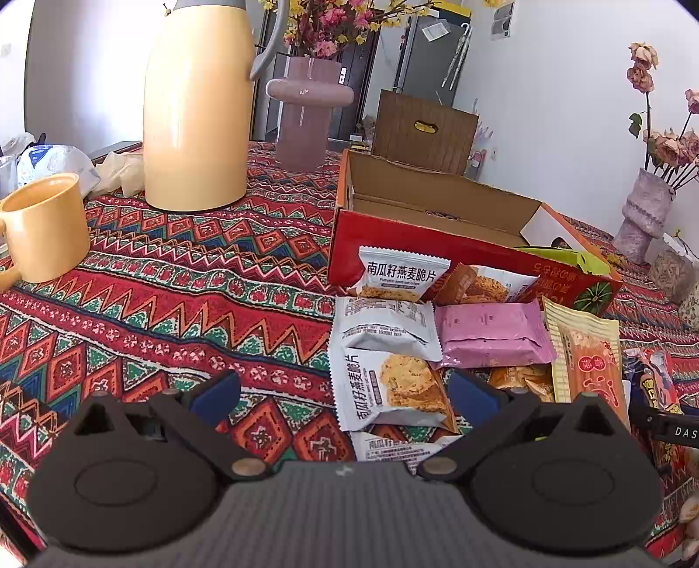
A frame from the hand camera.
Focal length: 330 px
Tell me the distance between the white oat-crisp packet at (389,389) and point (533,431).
4.4 inches
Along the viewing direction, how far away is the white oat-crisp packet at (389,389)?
7.3 inches
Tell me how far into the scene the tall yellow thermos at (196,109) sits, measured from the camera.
11.0 inches
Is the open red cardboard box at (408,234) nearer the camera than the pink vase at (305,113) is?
yes
